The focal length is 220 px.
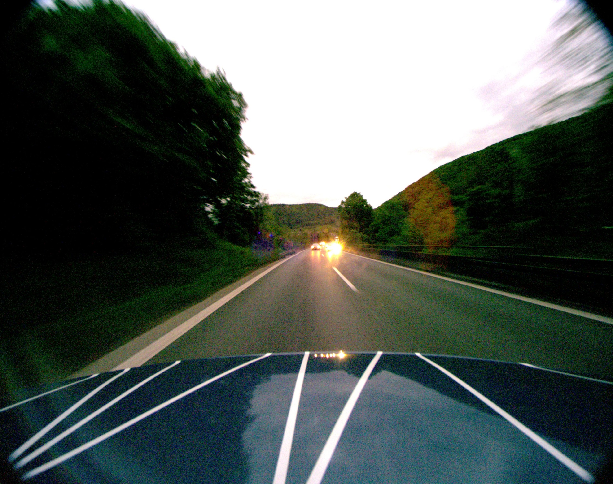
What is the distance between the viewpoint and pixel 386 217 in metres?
47.3

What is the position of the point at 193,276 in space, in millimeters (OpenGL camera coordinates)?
(-4847, -1372, -9116)

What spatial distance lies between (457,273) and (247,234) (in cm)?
2662

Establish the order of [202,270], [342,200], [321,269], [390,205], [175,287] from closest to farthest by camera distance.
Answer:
[175,287] < [202,270] < [321,269] < [390,205] < [342,200]

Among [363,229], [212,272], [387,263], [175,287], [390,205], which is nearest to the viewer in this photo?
[175,287]

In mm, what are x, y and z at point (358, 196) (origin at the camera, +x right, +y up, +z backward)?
(15920, 15056, -67838)

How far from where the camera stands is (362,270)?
475 inches

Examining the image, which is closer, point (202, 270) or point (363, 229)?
point (202, 270)

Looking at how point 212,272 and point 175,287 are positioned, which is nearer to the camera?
point 175,287

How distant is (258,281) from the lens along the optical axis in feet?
30.8

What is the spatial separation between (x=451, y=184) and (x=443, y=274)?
52220mm

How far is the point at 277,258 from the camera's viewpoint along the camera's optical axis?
66.7 feet

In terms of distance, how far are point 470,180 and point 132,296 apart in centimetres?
5270

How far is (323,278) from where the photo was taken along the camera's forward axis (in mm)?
9677

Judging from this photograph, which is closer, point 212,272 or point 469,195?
point 212,272

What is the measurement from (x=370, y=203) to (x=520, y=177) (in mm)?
32755

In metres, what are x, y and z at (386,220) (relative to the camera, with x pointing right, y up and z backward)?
(17.81, 5.41, -48.89)

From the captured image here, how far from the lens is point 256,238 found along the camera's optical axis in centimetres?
3792

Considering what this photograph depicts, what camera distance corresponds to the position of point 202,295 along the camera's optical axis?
657cm

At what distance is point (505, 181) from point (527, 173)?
11125 millimetres

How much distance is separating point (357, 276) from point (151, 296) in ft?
25.7

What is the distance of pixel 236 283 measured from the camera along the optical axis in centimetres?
907

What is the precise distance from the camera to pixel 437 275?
30.4 feet
